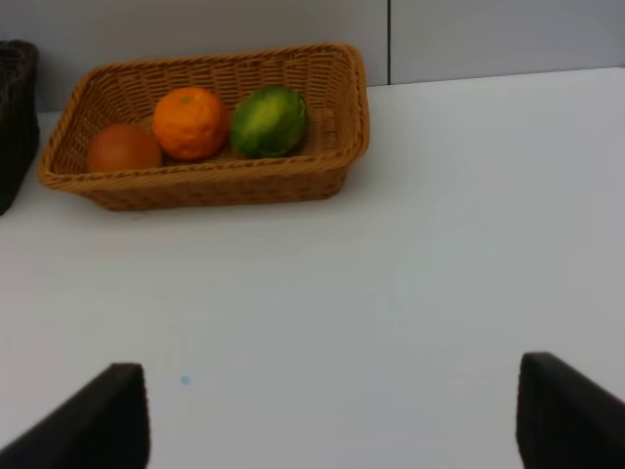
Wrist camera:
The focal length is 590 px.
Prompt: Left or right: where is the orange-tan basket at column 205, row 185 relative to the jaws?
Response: left

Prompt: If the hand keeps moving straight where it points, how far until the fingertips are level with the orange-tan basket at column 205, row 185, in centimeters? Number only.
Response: 39.2

